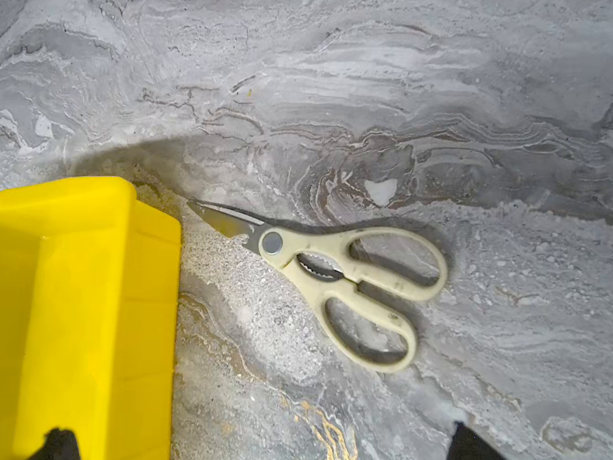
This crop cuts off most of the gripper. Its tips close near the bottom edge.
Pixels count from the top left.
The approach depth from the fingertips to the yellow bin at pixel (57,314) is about 21.3cm.
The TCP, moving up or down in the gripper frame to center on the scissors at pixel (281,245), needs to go 3.3cm down.
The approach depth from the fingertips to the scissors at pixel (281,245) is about 17.0cm.
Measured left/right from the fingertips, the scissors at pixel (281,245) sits 1.2cm right.
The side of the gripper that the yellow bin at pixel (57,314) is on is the left.
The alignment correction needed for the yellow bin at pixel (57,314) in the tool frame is 18.7cm left and 12.0cm down.
